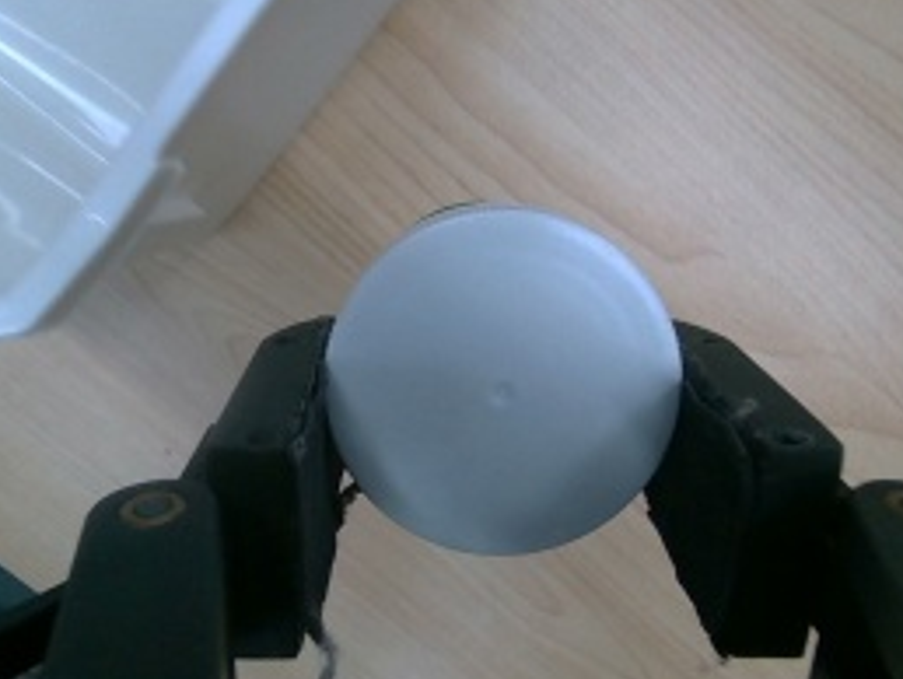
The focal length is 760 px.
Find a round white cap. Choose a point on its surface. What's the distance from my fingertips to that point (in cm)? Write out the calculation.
Where the fingertips would meet: at (489, 383), depth: about 11.2 cm
Round white cap: at (505, 362), depth: about 8.7 cm
Forward = object depth - fingertip depth = 8.7 - 11.2 = -2.5 cm
Right of the fingertips: about 0.0 cm
Down from the fingertips: about -0.4 cm
Straight-line distance = sqrt(forward^2 + right^2 + down^2) = sqrt((-2.5)^2 + 0.0^2 + (-0.4)^2) = 2.5 cm
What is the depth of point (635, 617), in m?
0.28
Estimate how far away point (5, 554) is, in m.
0.28
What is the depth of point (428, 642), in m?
0.28
